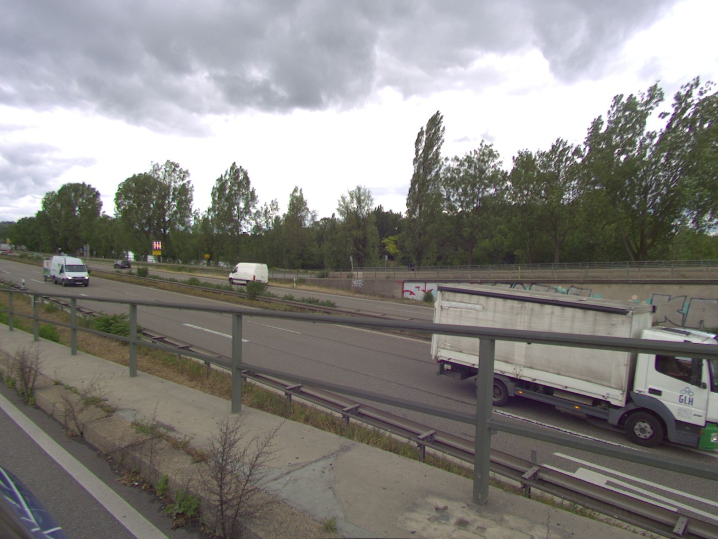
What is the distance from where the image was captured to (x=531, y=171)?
141ft

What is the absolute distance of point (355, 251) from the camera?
64.1m

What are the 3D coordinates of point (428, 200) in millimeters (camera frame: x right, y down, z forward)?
(8333, -8087, 53450)

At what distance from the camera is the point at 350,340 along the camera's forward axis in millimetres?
21687

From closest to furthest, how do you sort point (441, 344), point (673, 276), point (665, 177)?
point (441, 344)
point (673, 276)
point (665, 177)

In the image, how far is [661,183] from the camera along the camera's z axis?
4207 centimetres

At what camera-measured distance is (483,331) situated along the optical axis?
1250cm

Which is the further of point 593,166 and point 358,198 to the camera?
point 358,198

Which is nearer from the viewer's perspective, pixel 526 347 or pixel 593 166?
pixel 526 347

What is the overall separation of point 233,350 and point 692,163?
39.5 meters

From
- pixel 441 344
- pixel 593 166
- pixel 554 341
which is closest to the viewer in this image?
pixel 554 341

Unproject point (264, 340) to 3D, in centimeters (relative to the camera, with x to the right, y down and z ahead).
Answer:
(-435, 316, 2065)

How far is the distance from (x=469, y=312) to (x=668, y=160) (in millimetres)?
41707

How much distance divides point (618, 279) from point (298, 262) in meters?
49.9

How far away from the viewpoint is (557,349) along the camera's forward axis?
1115 centimetres

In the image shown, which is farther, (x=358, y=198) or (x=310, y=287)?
(x=358, y=198)

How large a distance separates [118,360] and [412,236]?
44096mm

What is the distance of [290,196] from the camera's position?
79861 millimetres

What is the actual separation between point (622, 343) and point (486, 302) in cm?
345

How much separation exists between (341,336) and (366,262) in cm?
5047

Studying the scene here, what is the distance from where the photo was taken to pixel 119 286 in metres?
46.3

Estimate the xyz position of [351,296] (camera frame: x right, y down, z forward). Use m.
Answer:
(-0.78, 2.61, 44.22)

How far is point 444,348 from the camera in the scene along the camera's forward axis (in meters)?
13.3
